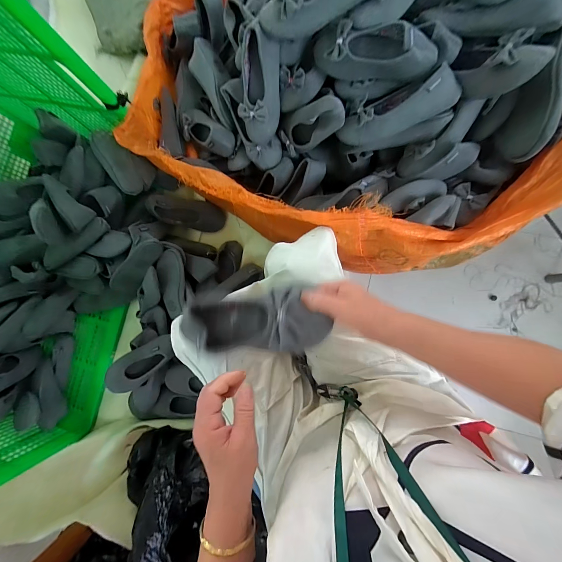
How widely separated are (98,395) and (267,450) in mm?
792

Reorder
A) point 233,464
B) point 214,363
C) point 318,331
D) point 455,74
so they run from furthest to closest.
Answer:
point 455,74
point 214,363
point 318,331
point 233,464

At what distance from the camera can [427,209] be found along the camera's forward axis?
1.959 ft

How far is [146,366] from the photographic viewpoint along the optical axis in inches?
31.15

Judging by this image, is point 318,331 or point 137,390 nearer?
point 318,331

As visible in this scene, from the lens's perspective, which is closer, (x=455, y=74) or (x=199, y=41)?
(x=455, y=74)

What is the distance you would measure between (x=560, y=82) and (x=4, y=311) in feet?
5.07

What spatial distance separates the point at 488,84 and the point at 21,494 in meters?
1.86

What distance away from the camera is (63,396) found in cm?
91.4

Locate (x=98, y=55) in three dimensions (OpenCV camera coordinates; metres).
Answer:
(-0.721, -0.891, 1.068)

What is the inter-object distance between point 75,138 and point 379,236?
38.89 inches

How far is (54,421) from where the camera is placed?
2.870 feet

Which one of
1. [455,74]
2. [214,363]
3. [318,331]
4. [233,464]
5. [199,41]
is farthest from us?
[199,41]

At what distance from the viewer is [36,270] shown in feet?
2.66

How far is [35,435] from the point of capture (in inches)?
32.40

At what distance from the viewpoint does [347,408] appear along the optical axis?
15.33 inches

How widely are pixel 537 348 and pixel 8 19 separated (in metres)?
0.99

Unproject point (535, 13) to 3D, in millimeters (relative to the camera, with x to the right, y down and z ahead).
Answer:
(445, -468, 474)

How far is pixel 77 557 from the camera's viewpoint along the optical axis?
2.552 feet

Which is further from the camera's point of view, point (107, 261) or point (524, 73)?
point (107, 261)

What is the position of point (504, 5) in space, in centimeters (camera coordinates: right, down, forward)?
(40.8, -50.4, 49.4)

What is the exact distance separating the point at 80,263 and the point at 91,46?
98.4 centimetres

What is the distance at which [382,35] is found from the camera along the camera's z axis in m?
0.56
